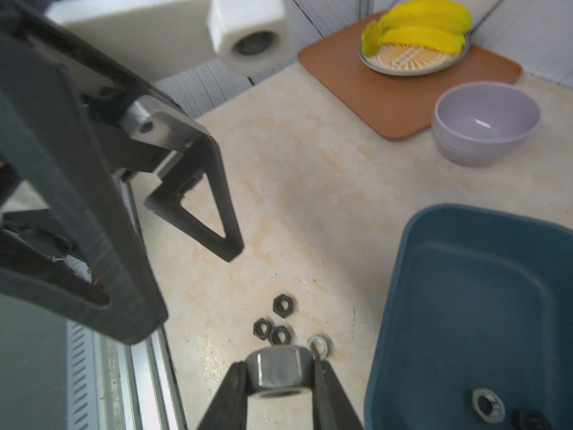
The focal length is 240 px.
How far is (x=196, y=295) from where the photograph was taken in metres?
0.331

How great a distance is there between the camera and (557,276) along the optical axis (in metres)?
0.244

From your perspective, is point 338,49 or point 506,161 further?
point 338,49

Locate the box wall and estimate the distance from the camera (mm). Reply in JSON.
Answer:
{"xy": [393, 298], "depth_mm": 216}

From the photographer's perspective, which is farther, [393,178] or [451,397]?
[393,178]

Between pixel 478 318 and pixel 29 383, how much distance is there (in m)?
0.554

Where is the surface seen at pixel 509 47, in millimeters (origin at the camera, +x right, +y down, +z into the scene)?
(390, -273, 451)

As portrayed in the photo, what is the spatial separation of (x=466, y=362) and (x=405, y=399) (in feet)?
0.226

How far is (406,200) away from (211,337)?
1.026 ft

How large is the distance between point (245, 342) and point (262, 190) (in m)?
0.221

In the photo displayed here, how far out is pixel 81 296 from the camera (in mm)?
72

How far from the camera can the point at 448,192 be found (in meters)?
0.336

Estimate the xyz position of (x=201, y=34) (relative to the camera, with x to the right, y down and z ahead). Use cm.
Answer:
(-3.6, -7.0, 10.4)

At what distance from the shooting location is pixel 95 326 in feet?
0.238

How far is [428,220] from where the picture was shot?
0.269m

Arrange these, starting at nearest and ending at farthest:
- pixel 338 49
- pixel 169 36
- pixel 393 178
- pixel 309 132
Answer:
1. pixel 169 36
2. pixel 393 178
3. pixel 309 132
4. pixel 338 49

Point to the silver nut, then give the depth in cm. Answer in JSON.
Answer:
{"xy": [279, 374], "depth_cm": 7.7}

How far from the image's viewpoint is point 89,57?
88 mm

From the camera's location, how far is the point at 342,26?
0.635 metres
